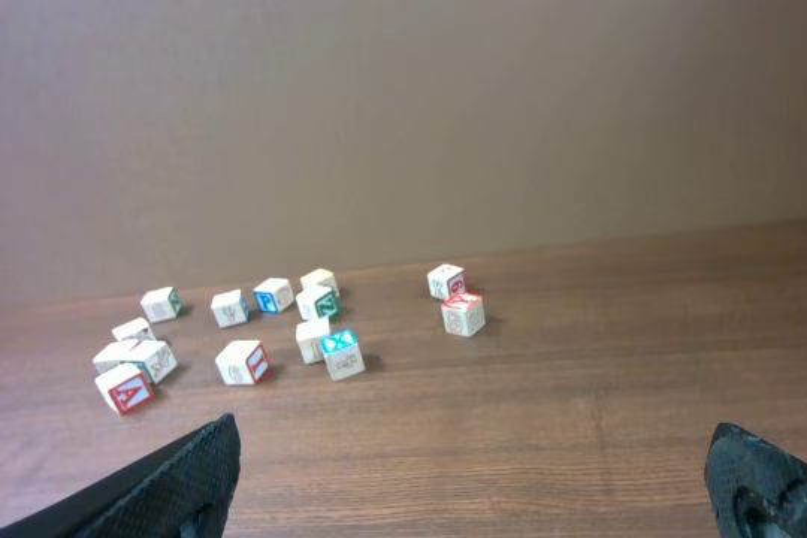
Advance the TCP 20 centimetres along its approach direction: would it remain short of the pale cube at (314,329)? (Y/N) Y
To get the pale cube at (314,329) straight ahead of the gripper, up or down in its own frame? down
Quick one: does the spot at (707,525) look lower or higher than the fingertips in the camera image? lower
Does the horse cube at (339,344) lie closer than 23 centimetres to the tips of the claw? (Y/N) N
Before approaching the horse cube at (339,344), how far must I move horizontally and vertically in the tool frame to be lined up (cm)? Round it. 12 to the left / 17 down
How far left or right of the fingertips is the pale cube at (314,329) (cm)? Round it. 15 to the left
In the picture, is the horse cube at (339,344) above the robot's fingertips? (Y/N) Y
